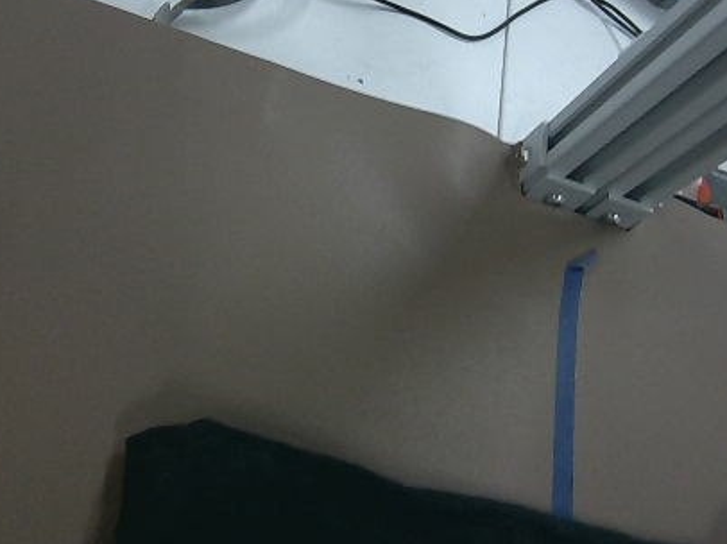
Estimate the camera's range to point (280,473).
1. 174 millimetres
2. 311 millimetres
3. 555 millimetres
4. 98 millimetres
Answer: 2. 311 millimetres
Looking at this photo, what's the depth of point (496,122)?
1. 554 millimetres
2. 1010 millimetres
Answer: 1. 554 millimetres
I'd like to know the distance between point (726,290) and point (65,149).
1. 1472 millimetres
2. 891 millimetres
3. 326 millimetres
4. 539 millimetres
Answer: 3. 326 millimetres
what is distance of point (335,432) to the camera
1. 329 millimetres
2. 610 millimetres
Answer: 1. 329 millimetres
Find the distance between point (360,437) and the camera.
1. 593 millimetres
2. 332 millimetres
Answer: 2. 332 millimetres
